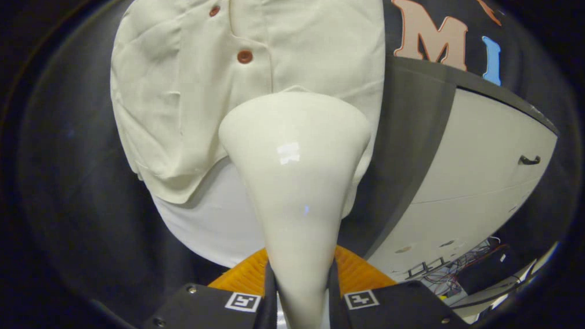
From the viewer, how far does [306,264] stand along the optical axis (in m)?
0.09

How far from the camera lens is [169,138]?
186 mm

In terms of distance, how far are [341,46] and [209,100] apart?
13.4cm

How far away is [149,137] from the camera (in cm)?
18.8

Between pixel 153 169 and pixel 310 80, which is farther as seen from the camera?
pixel 153 169

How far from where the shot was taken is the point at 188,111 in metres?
0.17

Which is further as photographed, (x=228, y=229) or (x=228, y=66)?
(x=228, y=229)

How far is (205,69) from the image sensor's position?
0.14 m

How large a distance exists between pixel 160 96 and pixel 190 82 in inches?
2.03

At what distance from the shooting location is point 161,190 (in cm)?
23.0

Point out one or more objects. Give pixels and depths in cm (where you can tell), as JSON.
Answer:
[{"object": "white cabinet", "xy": [481, 173]}, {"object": "white garment", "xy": [214, 226], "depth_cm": 26.4}, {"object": "steamer", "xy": [295, 185]}, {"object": "cream shirt", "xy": [208, 69], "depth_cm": 14.0}]

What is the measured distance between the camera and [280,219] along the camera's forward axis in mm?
97

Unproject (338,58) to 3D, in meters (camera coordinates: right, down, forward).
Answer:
(0.037, -0.104, 0.131)

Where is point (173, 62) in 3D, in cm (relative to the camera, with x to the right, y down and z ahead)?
(-13.0, -12.3, 13.7)

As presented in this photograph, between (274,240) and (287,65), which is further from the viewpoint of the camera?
(287,65)

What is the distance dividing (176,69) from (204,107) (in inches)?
2.50

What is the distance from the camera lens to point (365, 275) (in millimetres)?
82

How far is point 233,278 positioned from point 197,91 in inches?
7.14
